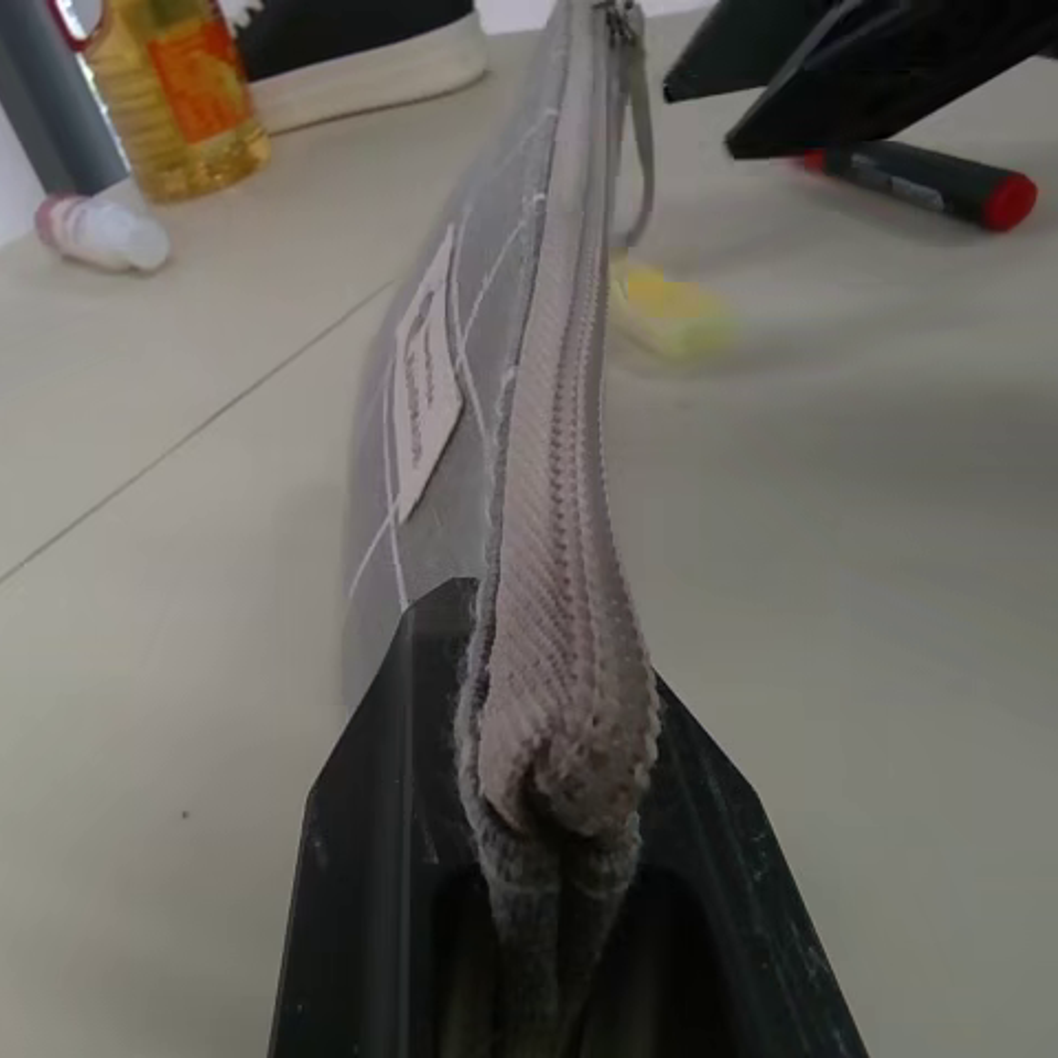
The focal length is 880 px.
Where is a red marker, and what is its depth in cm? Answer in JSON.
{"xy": [913, 181], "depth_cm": 30.8}
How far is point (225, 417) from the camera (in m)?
0.332
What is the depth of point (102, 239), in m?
0.486
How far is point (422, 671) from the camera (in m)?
0.071
